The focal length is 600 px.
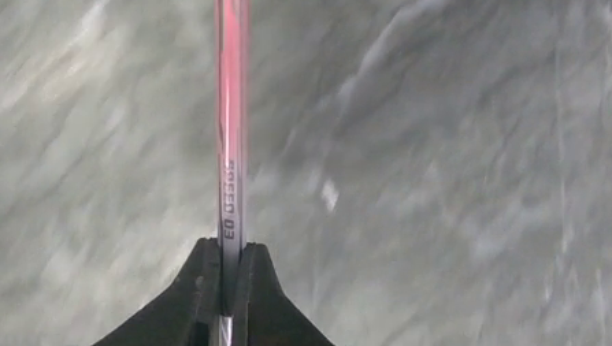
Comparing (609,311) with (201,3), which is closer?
(201,3)

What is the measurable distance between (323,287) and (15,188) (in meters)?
0.10

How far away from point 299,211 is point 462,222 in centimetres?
5.0

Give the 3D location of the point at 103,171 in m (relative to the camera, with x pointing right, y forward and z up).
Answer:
(-0.061, 0.173, 0.000)

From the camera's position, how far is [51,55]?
160 mm

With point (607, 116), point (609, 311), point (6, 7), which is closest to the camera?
point (6, 7)

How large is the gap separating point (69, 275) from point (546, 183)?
0.495 ft

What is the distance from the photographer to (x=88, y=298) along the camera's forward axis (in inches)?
7.37

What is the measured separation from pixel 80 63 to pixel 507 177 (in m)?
0.13

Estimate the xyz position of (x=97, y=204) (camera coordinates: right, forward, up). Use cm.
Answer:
(-6.4, 17.6, -1.0)

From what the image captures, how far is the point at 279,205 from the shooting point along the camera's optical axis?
0.594ft

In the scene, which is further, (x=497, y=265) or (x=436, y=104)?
(x=497, y=265)

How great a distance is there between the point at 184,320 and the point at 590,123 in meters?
0.14

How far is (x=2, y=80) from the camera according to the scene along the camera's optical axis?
161 millimetres

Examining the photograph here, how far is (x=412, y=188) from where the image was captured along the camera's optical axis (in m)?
0.18

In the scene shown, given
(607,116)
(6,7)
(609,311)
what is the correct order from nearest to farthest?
(6,7) → (607,116) → (609,311)

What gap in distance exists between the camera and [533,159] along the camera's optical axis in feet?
0.60

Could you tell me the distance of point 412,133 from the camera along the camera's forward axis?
0.18 meters

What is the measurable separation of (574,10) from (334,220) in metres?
0.09

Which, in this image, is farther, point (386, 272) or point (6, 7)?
point (386, 272)

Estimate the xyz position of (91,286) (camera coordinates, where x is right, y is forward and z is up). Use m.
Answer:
(-0.070, 0.186, -0.037)

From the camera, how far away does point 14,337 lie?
0.624 feet

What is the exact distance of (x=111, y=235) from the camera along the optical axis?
180 millimetres
